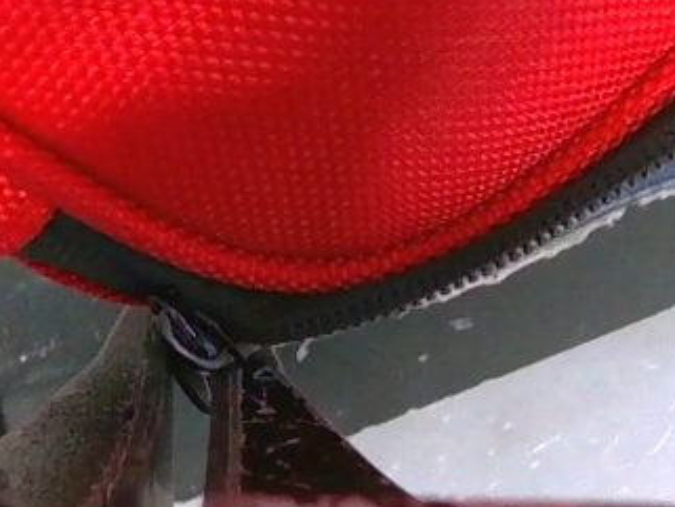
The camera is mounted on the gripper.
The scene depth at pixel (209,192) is 10.4 cm.
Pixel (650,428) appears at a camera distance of 34.1 cm.
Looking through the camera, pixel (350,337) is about 25.0 cm away.
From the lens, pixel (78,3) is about 8.9 cm away.
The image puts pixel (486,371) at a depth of 28.3 cm.
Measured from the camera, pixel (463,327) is 26.4 cm away.
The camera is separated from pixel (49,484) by 7.2 cm.
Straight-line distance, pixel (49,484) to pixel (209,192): 4.2 cm.
